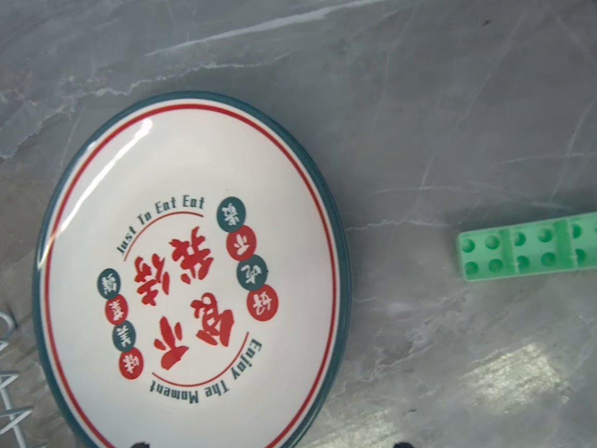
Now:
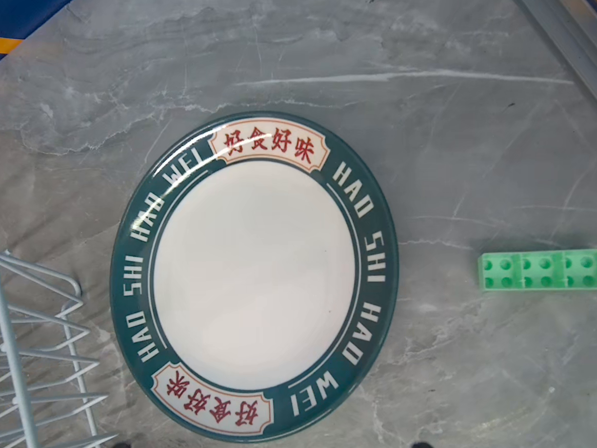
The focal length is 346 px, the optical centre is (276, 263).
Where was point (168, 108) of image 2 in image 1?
[78, 97]
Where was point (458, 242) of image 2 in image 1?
[430, 219]
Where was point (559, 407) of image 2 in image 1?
[576, 421]
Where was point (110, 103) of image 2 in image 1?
[17, 101]
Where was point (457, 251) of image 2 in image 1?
[430, 231]
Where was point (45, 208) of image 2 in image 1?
out of view
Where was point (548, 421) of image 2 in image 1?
[563, 440]
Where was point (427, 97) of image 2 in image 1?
[376, 31]
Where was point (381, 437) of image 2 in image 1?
out of view
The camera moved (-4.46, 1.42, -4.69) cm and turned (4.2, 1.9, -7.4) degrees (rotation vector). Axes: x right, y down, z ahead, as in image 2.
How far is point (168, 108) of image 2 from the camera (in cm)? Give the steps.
Match in image 1: (78, 97)
Lens distortion: small, but non-square pixels can throw off triangulation
Depth by eye ≈ 30.6 cm
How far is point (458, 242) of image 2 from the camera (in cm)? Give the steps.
Match in image 1: (430, 219)
Lens distortion: small
With the camera's turn undone = (430, 219) rotated by (-4.2, -1.9, 7.4) degrees = (418, 264)
Parallax in x = 418 − 458 = -40 px
Pixels from centre = 418 − 276 = 142 px
Depth = (focal length × move right − pixels from centre × move ahead) / parallax = (346 × (-4.46) − 142 × (-4.69)) / (-40) = (-1543.16 − (-665.98)) / (-40) = -877.18 / (-40) = 21.9 cm
